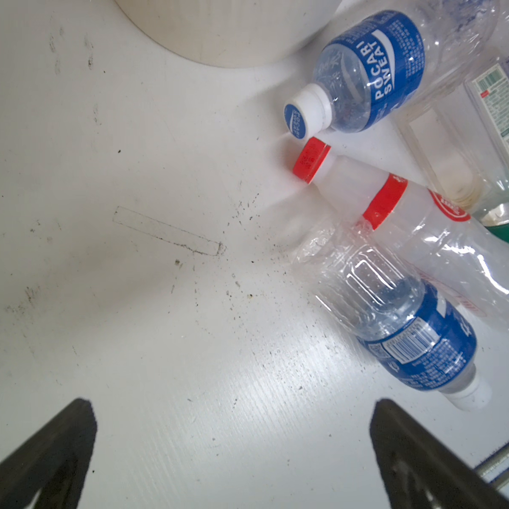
To centre the Pocari Sweat bottle near x=409, y=51 in a zoomed-in view, which direction should the image itself be dragged, right or left? Answer: left
A gripper heading camera-right to come level with the blue-labelled bottle near x=400, y=319 halts here. Which error is this, stopped short or overshot? Answer: stopped short
In pixel coordinates where y counts downward from the top row, which of the Pocari Sweat bottle near x=409, y=51 or the blue-labelled bottle near x=400, y=319 has the larger y value? Answer: the blue-labelled bottle
If a left-to-right scan line sweeps across the photo, does it pass the gripper after or before the Pocari Sweat bottle near x=409, y=51? Answer: before
If rows were numbered upward starting from the bottom edge, which of the blue-labelled bottle near x=400, y=319 or the Pocari Sweat bottle near x=409, y=51 would be in a lower-numbered row? Answer: the blue-labelled bottle
